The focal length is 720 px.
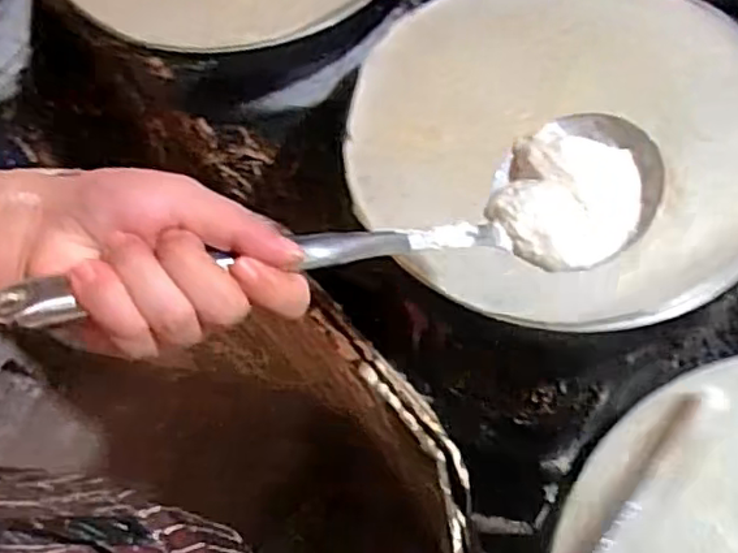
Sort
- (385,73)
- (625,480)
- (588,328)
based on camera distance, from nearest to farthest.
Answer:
(625,480) → (588,328) → (385,73)

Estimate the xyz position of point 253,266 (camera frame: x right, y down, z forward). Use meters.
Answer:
(-0.047, -0.004, 0.304)

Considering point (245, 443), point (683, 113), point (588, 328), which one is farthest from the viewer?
point (245, 443)

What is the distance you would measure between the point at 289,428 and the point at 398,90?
950mm

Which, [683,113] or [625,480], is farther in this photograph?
[683,113]

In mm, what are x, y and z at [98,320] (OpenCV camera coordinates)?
(-102, 17, 281)

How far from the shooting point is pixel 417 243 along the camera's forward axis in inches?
14.31

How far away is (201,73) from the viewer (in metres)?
0.75

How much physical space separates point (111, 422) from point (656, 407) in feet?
4.21

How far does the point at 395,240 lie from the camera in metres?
0.36

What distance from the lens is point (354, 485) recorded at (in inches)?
54.14

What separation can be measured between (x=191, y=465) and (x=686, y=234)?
1164 millimetres

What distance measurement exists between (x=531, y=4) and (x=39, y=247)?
0.56 metres

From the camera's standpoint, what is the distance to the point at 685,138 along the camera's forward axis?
0.62 metres

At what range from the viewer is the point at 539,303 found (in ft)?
1.84

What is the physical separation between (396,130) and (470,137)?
2.62 inches

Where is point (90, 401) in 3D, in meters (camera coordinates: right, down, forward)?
(-0.578, 0.264, 1.538)

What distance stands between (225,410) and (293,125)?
0.83m

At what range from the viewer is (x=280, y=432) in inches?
58.12

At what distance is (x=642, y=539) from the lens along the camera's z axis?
44.0 cm

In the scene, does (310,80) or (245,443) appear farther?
(245,443)

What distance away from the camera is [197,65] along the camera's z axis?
0.75 meters
